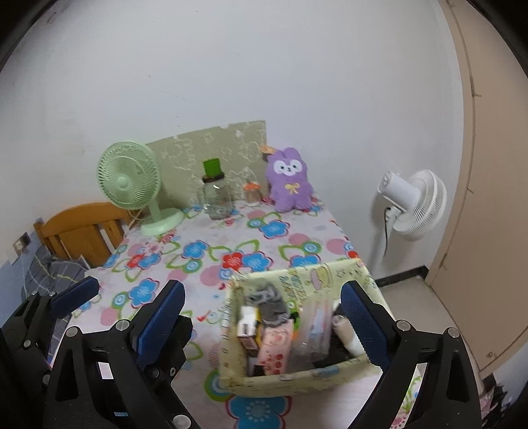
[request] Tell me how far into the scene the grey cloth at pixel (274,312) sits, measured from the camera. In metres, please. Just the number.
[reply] 0.231
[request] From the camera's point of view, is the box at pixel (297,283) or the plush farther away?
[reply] plush
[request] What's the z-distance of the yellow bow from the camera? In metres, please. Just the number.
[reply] 0.605
